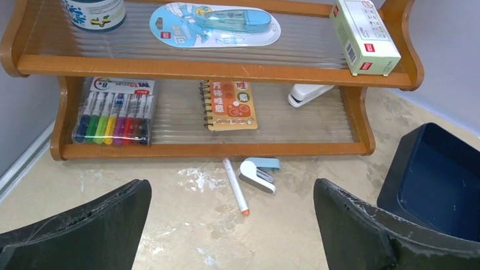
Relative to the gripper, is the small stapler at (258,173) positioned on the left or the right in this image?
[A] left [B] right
[B] right
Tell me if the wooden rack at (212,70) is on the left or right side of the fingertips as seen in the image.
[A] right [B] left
[B] left
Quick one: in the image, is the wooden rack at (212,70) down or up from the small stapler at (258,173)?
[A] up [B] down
[A] up
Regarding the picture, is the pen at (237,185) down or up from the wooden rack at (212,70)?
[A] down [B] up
[A] down
